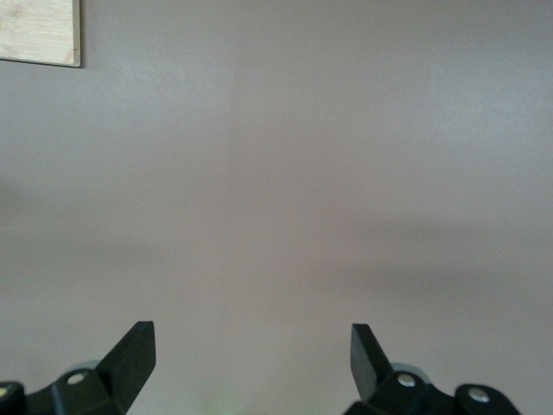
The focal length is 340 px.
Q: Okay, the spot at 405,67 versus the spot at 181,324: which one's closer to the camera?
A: the spot at 405,67
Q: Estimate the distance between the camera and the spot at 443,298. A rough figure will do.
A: 0.56 meters
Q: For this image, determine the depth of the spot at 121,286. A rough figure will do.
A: 0.58 meters
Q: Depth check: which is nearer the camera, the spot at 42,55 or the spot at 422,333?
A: the spot at 42,55
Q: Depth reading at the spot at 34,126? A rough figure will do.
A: 0.52 meters
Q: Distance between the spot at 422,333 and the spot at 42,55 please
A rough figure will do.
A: 0.75 meters
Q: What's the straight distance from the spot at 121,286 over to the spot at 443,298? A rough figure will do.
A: 0.55 meters
